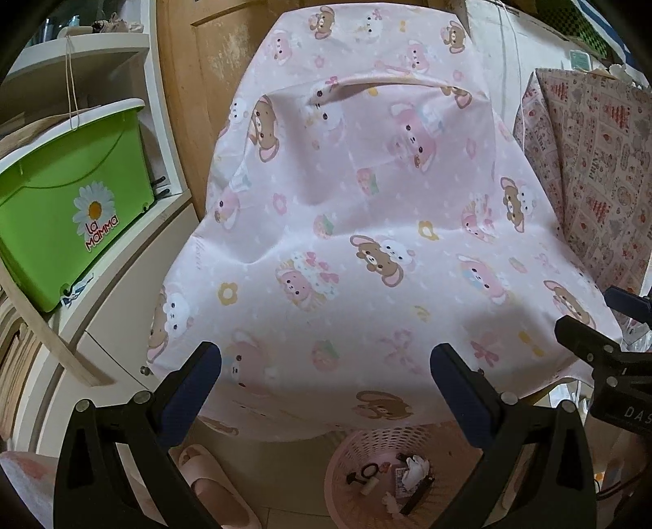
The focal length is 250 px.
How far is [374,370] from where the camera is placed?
182mm

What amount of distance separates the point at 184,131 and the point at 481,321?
81.9cm

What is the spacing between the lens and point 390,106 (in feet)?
0.766

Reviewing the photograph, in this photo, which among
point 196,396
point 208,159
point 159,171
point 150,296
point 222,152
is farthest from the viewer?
point 208,159

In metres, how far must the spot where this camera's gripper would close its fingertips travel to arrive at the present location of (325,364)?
0.072

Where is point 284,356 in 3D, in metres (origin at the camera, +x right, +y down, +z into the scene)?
(-0.033, 0.071, 0.200)

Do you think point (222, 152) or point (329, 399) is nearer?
point (329, 399)

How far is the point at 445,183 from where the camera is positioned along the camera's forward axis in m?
0.281

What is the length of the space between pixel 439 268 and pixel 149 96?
67.4 cm

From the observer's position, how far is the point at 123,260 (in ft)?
1.149

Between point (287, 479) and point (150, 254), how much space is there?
571mm

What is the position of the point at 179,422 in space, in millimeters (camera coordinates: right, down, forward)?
(-50, 52, 64)

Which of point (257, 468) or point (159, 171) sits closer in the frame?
point (257, 468)

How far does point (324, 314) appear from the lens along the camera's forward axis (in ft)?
0.765

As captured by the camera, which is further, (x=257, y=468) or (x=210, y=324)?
(x=257, y=468)

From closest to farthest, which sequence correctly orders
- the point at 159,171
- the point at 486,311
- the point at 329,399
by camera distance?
1. the point at 329,399
2. the point at 486,311
3. the point at 159,171

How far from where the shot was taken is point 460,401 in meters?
0.076

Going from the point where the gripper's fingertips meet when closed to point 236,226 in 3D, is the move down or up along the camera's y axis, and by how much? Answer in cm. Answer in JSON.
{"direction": "up", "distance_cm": 8.8}

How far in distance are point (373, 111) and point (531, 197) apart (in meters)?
0.295

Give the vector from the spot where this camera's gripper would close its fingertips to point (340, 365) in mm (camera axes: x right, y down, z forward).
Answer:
(13, 40, 58)

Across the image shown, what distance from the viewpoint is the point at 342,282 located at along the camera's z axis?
0.868 feet

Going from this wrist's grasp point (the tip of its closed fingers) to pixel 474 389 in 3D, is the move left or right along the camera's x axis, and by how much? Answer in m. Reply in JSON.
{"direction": "right", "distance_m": 0.053}

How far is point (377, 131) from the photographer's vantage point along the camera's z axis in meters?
0.253

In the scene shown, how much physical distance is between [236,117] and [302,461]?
701 millimetres

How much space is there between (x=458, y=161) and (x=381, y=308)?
211 millimetres

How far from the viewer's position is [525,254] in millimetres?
269

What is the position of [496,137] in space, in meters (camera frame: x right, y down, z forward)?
(0.258, -0.200, 0.268)
